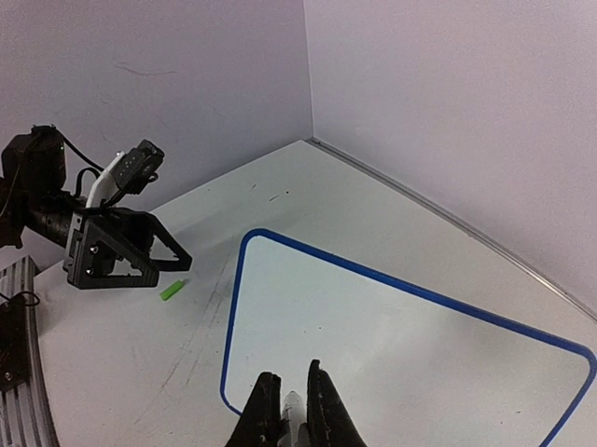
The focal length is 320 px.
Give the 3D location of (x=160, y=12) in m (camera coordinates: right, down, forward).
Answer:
(-0.237, -0.385, 0.462)

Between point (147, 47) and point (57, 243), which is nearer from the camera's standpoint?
point (57, 243)

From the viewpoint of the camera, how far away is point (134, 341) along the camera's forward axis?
0.41 metres

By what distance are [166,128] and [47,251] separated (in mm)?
373

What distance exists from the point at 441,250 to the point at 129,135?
60.3 centimetres

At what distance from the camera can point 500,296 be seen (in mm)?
406

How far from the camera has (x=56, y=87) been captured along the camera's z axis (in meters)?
0.42

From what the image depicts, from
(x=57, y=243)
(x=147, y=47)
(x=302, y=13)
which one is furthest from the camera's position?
(x=302, y=13)

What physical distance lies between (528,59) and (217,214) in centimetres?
58.8

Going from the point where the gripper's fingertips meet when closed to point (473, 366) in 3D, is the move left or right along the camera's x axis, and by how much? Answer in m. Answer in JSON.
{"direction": "right", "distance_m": 0.126}

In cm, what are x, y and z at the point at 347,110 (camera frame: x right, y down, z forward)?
(12.6, -25.8, 68.7)

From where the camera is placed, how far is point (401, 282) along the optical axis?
209 mm

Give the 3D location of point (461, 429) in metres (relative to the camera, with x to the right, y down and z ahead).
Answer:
(0.133, 0.161, 0.191)

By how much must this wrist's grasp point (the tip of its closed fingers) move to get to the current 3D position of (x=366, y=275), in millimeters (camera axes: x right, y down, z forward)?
(50, -15, 127)

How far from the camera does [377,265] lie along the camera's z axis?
479 millimetres

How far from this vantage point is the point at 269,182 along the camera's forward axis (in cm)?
67.1

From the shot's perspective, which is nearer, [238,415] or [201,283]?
[238,415]

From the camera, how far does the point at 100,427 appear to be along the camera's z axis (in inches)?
12.06

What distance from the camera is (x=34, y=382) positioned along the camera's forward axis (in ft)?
1.11

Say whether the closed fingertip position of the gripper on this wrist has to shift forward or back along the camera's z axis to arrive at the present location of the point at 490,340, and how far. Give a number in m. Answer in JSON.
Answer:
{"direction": "forward", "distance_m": 0.086}

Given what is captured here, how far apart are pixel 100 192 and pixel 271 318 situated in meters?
0.20

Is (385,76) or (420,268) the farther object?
(385,76)

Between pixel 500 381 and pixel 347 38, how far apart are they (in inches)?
25.00

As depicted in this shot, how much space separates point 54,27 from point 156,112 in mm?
263

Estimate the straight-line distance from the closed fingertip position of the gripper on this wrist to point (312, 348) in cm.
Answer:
16.7

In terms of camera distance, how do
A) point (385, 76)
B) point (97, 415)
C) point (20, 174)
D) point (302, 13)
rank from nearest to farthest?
1. point (20, 174)
2. point (97, 415)
3. point (385, 76)
4. point (302, 13)

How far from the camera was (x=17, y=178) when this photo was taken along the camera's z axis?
242 millimetres
